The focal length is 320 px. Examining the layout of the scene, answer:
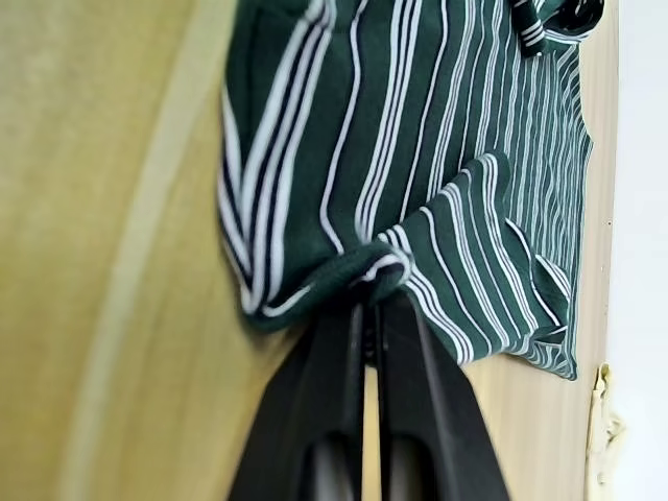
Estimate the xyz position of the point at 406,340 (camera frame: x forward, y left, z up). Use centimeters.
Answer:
(6.8, -1.5, -1.6)

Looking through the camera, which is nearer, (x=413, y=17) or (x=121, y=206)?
(x=121, y=206)

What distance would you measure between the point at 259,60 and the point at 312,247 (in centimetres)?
4.7

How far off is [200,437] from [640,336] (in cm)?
79.9

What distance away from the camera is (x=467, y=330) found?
0.154 m

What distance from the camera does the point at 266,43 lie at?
7.6cm

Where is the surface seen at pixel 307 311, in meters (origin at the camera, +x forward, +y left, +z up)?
(0.080, 0.007, -0.011)

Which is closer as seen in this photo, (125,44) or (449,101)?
(125,44)

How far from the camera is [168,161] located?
0.232 ft

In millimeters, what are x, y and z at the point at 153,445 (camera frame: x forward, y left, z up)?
(70, 40, -39)

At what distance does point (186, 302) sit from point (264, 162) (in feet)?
0.128

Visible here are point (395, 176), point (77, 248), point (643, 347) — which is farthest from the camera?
point (643, 347)

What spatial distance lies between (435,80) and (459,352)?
121mm

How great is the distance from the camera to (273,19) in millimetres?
80

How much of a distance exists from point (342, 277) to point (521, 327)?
0.559ft

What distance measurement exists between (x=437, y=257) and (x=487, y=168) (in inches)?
2.67

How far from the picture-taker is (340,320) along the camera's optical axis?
7.4 cm

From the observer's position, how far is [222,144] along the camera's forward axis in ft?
0.248

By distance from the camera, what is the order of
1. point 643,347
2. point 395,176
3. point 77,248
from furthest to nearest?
point 643,347 → point 395,176 → point 77,248

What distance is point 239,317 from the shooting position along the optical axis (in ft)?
0.258

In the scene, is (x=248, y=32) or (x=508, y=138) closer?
(x=248, y=32)

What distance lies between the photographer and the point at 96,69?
0.200ft

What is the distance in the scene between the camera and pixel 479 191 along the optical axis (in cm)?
16.3
